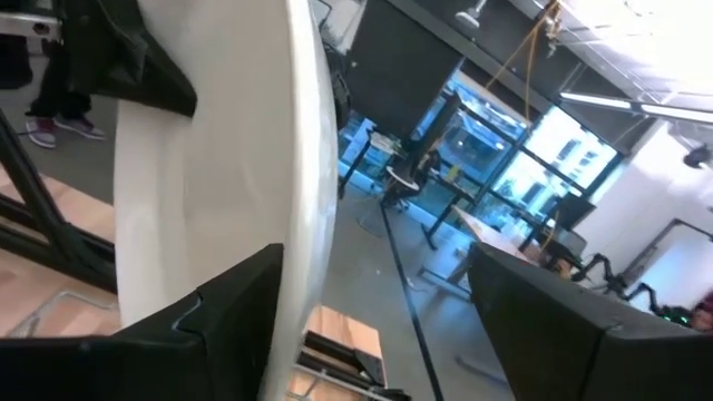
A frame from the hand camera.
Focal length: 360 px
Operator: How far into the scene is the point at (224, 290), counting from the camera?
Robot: 74 mm
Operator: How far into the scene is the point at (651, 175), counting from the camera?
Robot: 3986 mm
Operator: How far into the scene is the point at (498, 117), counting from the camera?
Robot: 4326 mm
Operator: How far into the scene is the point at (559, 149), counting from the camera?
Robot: 4385 mm
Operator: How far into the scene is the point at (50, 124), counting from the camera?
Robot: 2342 mm
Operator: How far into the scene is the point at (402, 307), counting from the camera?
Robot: 2816 mm
